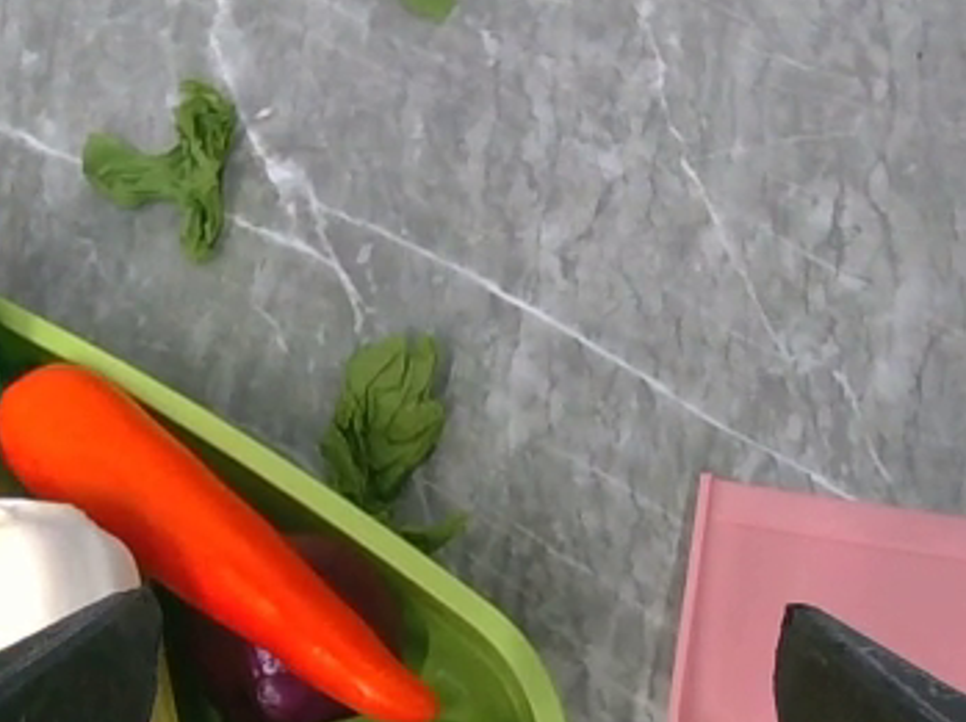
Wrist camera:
Query: Taking the orange carrot located at (195, 532) as the starting point, is the lime green plastic tray located at (507, 662) up or down in the frame?
Result: down
Query: Which way must the orange carrot located at (195, 532) move to reach the lime green plastic tray located at (507, 662), left or right?
Result: right
Query: Is the width of the orange carrot located at (195, 532) greater than 5.7 centimetres? Return a boolean.
Result: false
